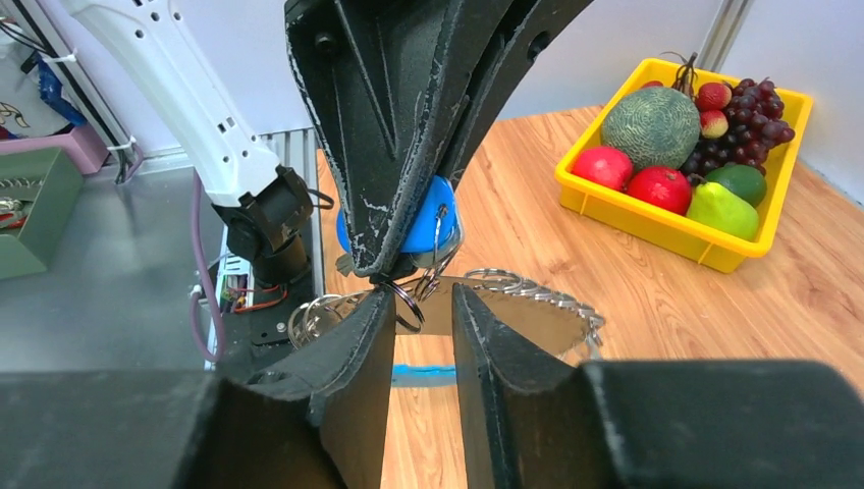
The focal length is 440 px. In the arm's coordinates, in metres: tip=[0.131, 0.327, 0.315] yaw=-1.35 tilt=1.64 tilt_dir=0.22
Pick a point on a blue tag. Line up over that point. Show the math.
Blue tag: pixel (418, 243)
Spot straight below the gripper: (410, 294)
Offset right in the image ~ 0.004 m
Offset up in the image ~ -0.006 m, after correcting for the viewing angle (in raw pixels, the point is above the landing spot)
Image right, in the arm's axes = (cos(yaw), sin(yaw)) = (cos(-1.35), sin(-1.35)) = (0.219, -0.976)
Image up, in the arm's axes = (-sin(yaw), cos(yaw)) = (0.976, 0.219)
Move = offset right * image right + offset up * image up = 0.004 * (0.219, -0.976) + (-0.006) * (0.976, 0.219) = (-0.005, -0.005) m
New position = tip + move = (0.131, 0.327) + (-0.005, -0.005) = (0.126, 0.322) m
Length of the move = sqrt((-0.005)**2 + (-0.005)**2) = 0.007 m
Already lined up (within 0.02 m)? 0.007 < 0.02, so yes
